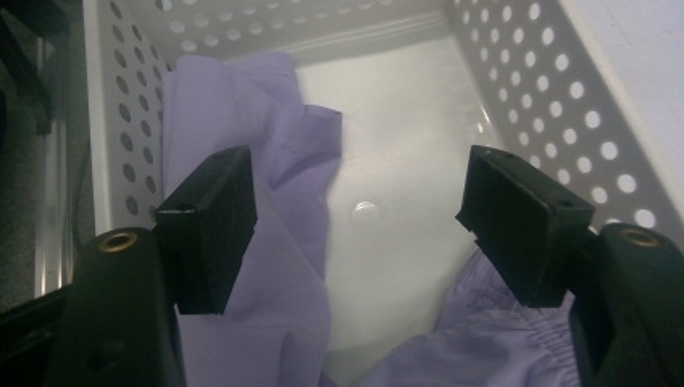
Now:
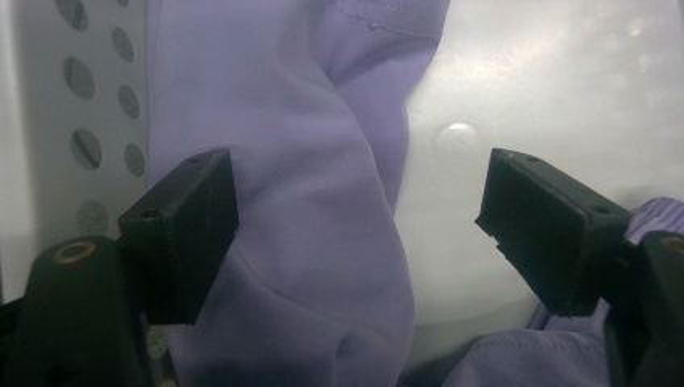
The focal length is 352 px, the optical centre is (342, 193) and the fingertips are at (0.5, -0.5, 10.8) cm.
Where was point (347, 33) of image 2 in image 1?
[279, 156]
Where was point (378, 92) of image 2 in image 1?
[303, 189]
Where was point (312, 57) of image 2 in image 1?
[259, 172]
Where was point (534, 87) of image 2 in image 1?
[410, 174]
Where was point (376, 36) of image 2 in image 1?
[296, 156]
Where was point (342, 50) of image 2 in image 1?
[277, 166]
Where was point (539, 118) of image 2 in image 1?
[417, 192]
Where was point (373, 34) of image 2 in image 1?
[294, 155]
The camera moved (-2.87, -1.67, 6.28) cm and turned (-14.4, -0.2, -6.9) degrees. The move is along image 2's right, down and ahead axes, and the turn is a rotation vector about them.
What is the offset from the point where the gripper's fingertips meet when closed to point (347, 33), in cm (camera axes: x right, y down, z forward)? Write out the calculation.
In image 1: (279, 156)
Lens distortion: small
Without the rotation = (279, 156) rotated by (14.4, 0.2, 6.9) degrees = (287, 54)
Shift in x = 287 - 347 = -60 px
Pixels from centre = 287 - 342 = -55 px
Depth = (focal length * move right - pixels from centre * move ahead) / shift = (352 * (-2.87) - (-55) * 6.28) / (-60) = (-1010.24 - (-345.4)) / (-60) = -664.84 / (-60) = 11.1 cm
Right of the camera = (x - centre x) * depth / focal length = (347 - 342) * 11.1 / 352 = 0.2 cm
Down from the camera = (y - centre y) * depth / focal length = (33 - 193) * 11.1 / 352 = -5.0 cm
Offset = (right, down, depth) - fingertips = (0.2, -5.0, 11.1) - (0.5, -0.5, 10.8) = (-0.3, -4.5, 0.3) cm
Between the fingers? no
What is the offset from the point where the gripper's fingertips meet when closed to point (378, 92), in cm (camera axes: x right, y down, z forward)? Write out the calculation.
In image 1: (303, 189)
Lens distortion: small
Without the rotation = (303, 189) rotated by (14.4, 0.2, 6.9) degrees = (309, 94)
Shift in x = 309 - 378 = -69 px
Pixels from centre = 309 - 342 = -33 px
Depth = (focal length * move right - pixels from centre * move ahead) / shift = (352 * (-2.87) - (-33) * 6.28) / (-69) = (-1010.24 - (-207.24)) / (-69) = -803 / (-69) = 11.6 cm
Right of the camera = (x - centre x) * depth / focal length = (378 - 342) * 11.6 / 352 = 1.2 cm
Down from the camera = (y - centre y) * depth / focal length = (92 - 193) * 11.6 / 352 = -3.3 cm
Offset = (right, down, depth) - fingertips = (1.2, -3.3, 11.6) - (0.5, -0.5, 10.8) = (0.7, -2.8, 0.8) cm
Between the fingers? no
